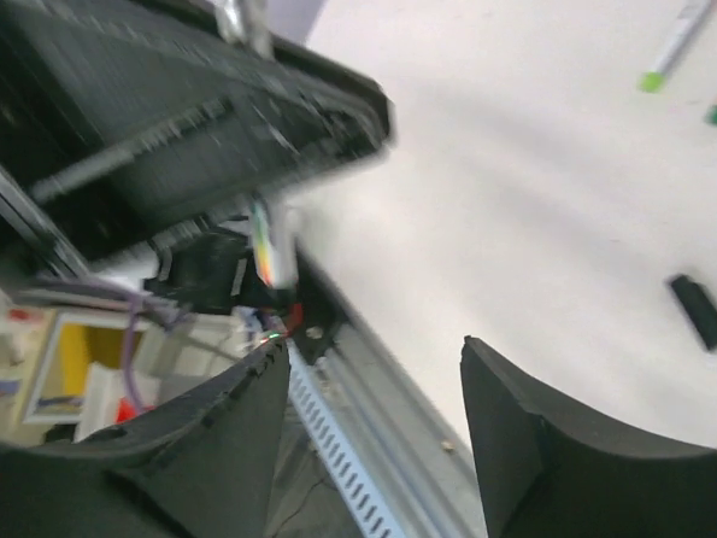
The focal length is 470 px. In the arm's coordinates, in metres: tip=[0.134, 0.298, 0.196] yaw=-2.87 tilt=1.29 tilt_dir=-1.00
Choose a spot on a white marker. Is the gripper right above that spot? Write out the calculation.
White marker: pixel (693, 17)
Spot straight below the gripper: (600, 385)
Gap right in the picture ≈ 0.081 m
Gap up in the picture ≈ 0.198 m
Picture right, in the arm's axes = (cos(yaw), sin(yaw)) = (cos(-2.87), sin(-2.87)) = (-0.963, -0.268)
Picture up, in the arm's axes = (-sin(yaw), cos(yaw)) = (0.268, -0.963)
Move = gap right · picture right + gap up · picture up = 0.081 · (-0.963, -0.268) + 0.198 · (0.268, -0.963) = (-0.025, -0.212) m
Target = tip + move = (0.134, 0.298) + (-0.025, -0.212) = (0.109, 0.086) m
Distance to move = √((-0.025)² + (-0.212)²) = 0.213 m
Lined up (within 0.02 m)? 0.213 ≥ 0.02, so no
